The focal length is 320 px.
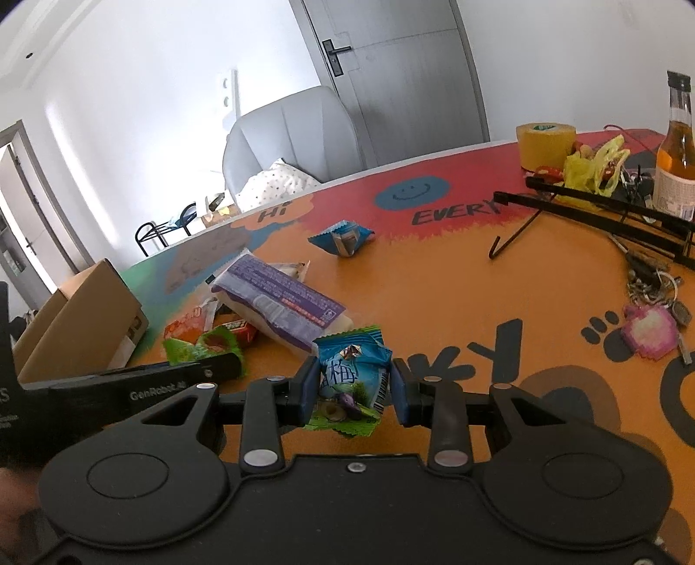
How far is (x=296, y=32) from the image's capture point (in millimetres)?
1415

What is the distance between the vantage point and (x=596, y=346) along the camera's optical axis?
0.155 metres

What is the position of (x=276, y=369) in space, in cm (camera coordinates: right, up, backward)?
(-6.0, -6.1, -22.9)

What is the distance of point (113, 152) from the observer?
180.6 centimetres

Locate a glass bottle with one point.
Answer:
(677, 152)

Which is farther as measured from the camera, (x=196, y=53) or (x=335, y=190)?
(x=196, y=53)

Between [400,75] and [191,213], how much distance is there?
60.56 inches

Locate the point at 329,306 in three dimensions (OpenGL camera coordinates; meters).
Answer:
(-0.019, -0.014, -0.221)

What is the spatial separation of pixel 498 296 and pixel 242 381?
0.199 meters

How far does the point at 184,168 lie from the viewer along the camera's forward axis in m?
1.927

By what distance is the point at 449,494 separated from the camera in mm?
47

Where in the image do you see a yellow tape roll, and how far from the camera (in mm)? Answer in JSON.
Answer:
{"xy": [544, 145], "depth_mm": 310}

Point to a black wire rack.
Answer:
(608, 208)

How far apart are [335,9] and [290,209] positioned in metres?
1.660

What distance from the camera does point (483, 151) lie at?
443 mm

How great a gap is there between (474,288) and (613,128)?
0.802m

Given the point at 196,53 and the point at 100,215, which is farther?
the point at 100,215

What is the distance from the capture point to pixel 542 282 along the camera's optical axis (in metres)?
0.210

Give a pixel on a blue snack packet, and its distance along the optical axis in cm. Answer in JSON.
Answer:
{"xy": [352, 370], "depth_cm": 12.7}

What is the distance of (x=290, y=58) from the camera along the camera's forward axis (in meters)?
1.515

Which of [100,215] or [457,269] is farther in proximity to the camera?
[100,215]
